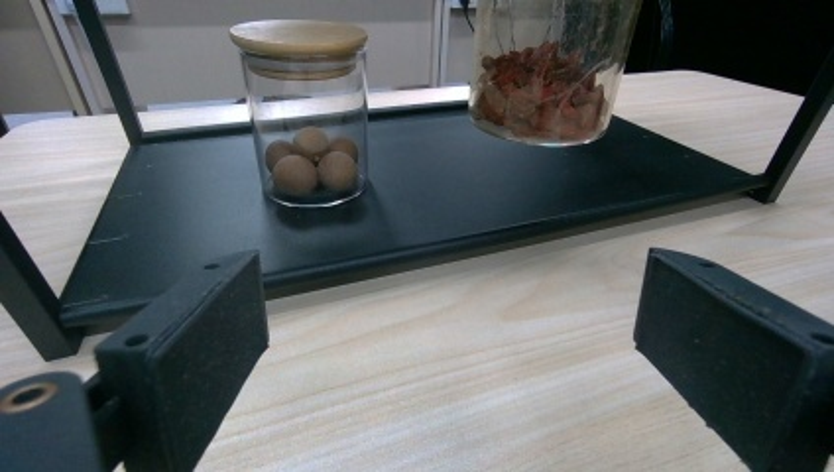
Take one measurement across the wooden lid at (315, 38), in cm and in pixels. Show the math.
Real span ≈ 6.2 cm
Edges: (233, 38), (366, 38)
Span in pixels = 366 − 233 = 133 px
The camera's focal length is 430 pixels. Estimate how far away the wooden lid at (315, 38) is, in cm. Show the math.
Depth = focal length × real span / span in pixels = 430 × 6.2 / 133 = 20.0 cm
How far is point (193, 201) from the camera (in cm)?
24.0
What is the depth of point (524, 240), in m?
0.227
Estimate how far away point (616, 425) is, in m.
0.142
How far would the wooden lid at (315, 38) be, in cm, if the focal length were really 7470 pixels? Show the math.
Depth = focal length × real span / span in pixels = 7470 × 6.2 / 133 = 348.2 cm
